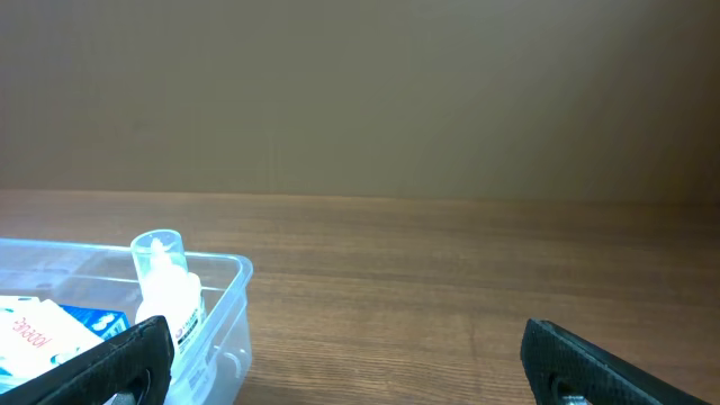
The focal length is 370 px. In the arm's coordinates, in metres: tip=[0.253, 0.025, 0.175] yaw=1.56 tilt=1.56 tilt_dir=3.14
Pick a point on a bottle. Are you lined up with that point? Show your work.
Bottle: pixel (169, 295)
Spot straight below the gripper: below the image
Offset right in the image ≈ -0.123 m
Offset up in the image ≈ 0.115 m
Image right, in the arm's axes = (cos(yaw), sin(yaw)) = (cos(1.56), sin(1.56)) = (0.011, 1.000)
Image up, in the arm's axes = (-sin(yaw), cos(yaw)) = (-1.000, 0.011)
Move = offset right × image right + offset up × image up = -0.123 × (0.011, 1.000) + 0.115 × (-1.000, 0.011) = (-0.116, -0.122) m
Goal = tip + move = (0.253, 0.025) + (-0.116, -0.122) = (0.137, -0.097) m
Distance to move = √((-0.116)² + (-0.122)²) = 0.168 m
Lined up (within 0.02 m)? 0.168 ≥ 0.02, so no
